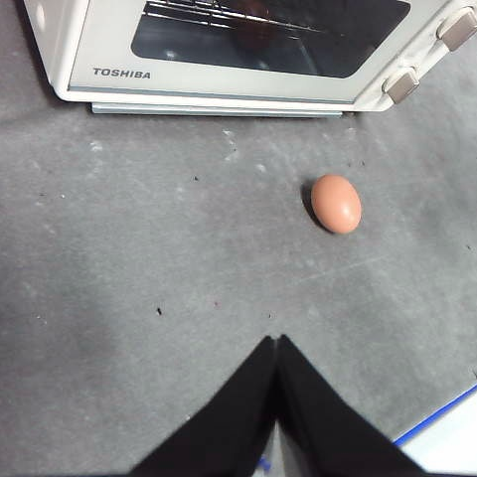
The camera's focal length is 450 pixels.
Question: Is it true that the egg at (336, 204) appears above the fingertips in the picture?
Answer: yes

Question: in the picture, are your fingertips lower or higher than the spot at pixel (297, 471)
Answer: higher

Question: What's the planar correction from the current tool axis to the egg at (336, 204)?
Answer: right: 54 mm, then down: 45 mm

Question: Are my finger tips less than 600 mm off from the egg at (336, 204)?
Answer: yes

